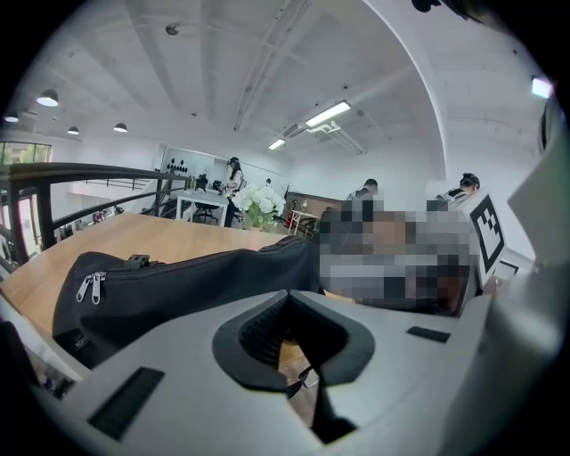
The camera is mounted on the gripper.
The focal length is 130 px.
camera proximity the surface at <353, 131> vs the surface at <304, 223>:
The surface at <353, 131>.
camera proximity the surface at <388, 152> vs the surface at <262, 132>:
The surface at <388, 152>.
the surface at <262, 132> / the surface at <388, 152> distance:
4.31 meters.
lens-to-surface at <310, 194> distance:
4.34 meters.
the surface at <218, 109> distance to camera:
3.27 meters.
